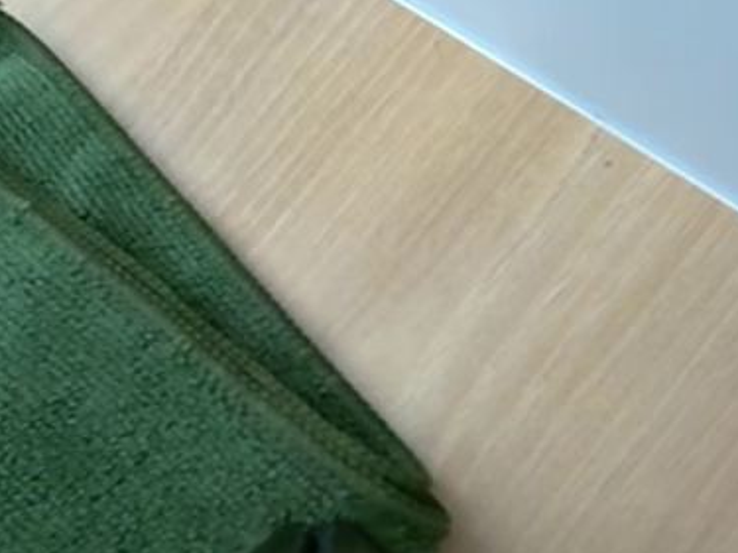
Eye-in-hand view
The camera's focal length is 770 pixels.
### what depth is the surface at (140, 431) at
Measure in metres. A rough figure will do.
~0.14 m

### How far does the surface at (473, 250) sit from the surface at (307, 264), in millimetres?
~34 mm

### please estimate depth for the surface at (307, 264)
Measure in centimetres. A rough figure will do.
~16 cm

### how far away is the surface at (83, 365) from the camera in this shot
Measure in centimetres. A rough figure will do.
~15 cm

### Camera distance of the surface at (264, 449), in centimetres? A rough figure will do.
~13 cm

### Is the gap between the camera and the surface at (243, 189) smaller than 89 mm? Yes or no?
no

